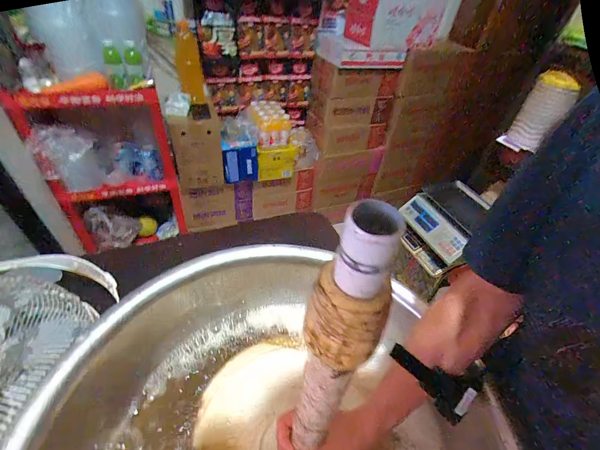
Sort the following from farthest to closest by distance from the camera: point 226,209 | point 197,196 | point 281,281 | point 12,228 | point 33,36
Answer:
point 226,209, point 197,196, point 12,228, point 33,36, point 281,281

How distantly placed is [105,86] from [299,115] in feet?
2.930

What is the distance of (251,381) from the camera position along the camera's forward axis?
53.4 centimetres

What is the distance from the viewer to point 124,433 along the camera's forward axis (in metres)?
0.454

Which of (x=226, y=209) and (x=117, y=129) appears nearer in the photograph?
(x=117, y=129)

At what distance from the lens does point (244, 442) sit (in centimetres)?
45.9

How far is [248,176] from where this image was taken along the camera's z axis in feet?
4.941

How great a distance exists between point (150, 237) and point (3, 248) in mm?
539

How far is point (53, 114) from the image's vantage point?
3.308 ft

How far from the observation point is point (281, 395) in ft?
1.677

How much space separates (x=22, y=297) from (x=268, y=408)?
0.463 m

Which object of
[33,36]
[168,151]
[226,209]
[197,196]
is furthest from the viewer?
[226,209]

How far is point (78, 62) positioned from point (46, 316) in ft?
3.130

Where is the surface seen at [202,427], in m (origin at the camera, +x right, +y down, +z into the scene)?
(-0.158, 0.328, 0.474)

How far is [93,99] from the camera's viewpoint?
1.034m

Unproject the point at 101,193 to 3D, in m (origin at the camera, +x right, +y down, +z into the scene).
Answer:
(-0.804, -0.126, 1.182)

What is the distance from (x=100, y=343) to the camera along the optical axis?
1.440 ft

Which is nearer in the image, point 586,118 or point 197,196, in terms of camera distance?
point 586,118

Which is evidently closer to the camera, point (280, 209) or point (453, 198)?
point (453, 198)

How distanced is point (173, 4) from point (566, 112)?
1.517 meters

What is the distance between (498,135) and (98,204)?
1622 millimetres

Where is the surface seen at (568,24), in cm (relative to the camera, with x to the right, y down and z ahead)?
(80.1, -59.7, 87.2)

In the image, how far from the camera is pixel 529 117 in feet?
3.361
